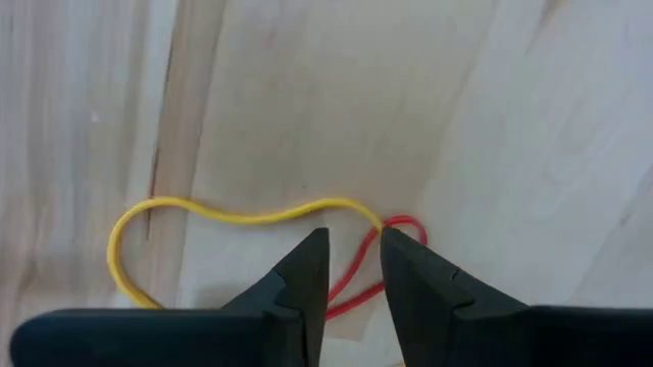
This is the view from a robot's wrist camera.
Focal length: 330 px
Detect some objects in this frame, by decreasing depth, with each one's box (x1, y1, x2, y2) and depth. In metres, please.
red rubber band: [325, 215, 428, 320], 0.132 m
yellow rubber band: [107, 197, 383, 309], 0.113 m

